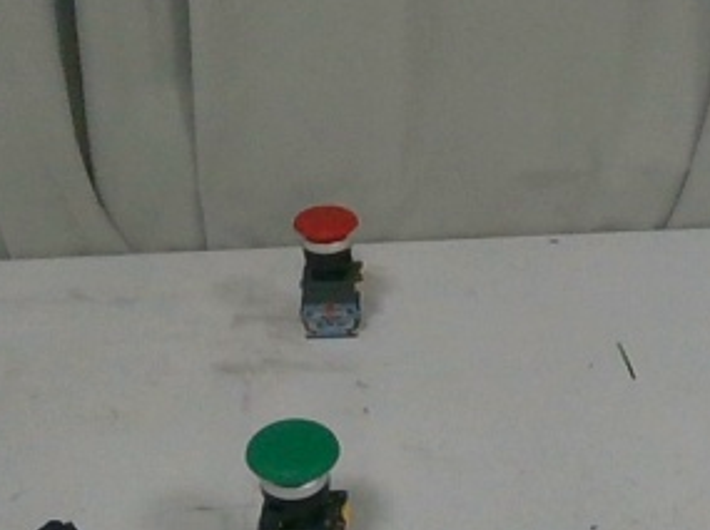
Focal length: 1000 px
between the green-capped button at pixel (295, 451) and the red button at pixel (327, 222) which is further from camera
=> the red button
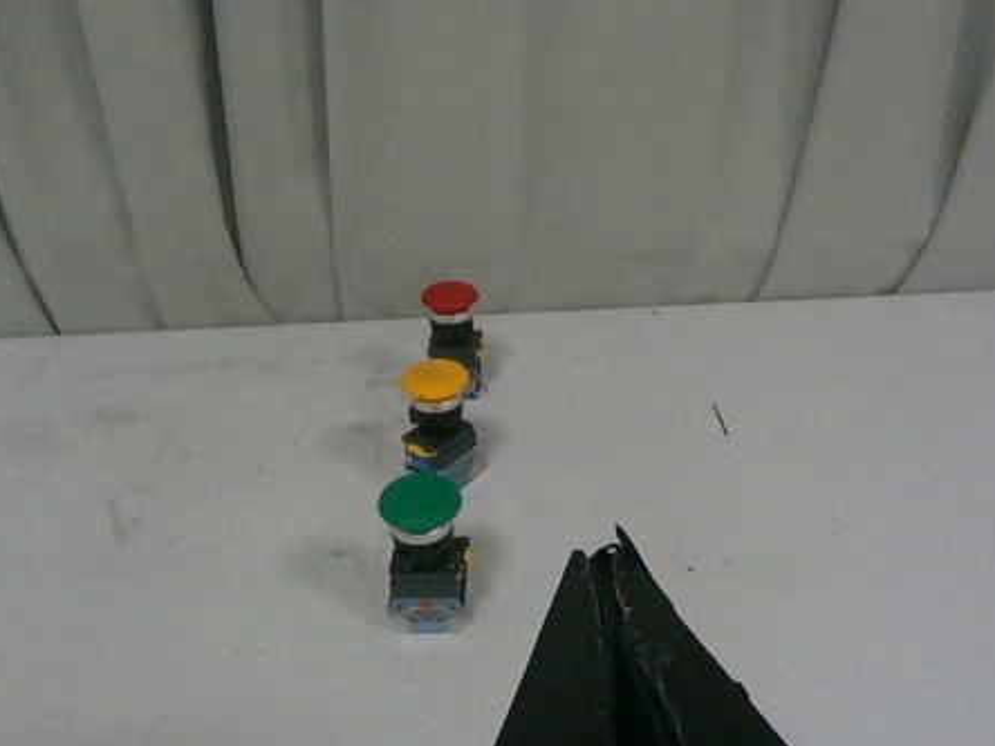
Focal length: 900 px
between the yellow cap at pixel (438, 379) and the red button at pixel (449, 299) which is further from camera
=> the red button
